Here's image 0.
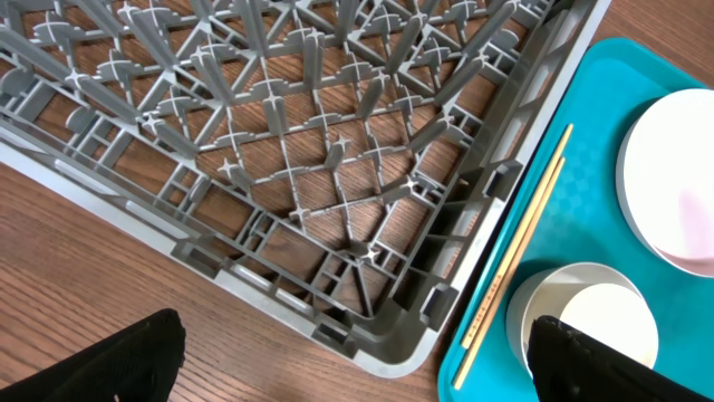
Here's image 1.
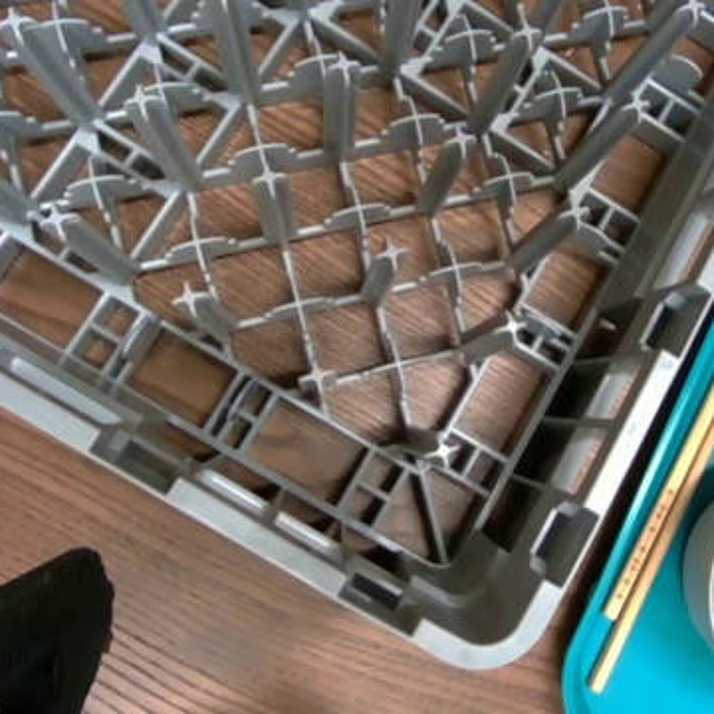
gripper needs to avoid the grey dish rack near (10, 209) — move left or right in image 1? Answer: right
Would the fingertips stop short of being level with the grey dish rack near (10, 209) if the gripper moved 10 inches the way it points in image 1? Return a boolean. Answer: False
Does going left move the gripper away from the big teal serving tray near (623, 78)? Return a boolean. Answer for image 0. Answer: True
